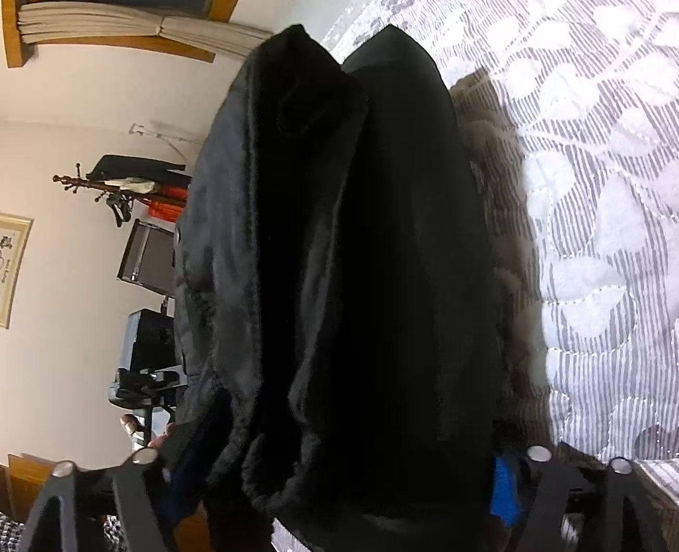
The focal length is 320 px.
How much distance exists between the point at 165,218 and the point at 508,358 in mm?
2429

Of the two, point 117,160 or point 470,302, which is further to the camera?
point 117,160

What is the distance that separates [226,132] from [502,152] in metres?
0.095

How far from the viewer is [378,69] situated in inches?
3.97

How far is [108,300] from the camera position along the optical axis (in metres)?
1.808

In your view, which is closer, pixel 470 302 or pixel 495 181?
pixel 470 302

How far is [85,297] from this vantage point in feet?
5.582

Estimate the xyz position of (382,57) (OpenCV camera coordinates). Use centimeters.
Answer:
(1.6, -8.6, 10.3)

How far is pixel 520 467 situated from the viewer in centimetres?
6.3

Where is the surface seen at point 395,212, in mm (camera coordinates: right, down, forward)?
(16, -18, 87)

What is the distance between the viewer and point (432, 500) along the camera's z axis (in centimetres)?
7.7

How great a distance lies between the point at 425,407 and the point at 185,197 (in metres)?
2.390

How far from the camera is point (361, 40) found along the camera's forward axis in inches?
11.18

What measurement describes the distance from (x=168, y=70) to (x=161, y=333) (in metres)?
2.410

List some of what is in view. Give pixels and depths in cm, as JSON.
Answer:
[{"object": "speaker", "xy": [147, 256], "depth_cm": 158.8}, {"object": "coat stand", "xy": [123, 188], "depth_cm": 178.4}, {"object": "pants", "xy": [352, 272], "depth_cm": 8.9}]

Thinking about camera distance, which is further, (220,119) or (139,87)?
(139,87)

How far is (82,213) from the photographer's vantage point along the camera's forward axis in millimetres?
1765

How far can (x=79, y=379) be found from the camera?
60.76 inches
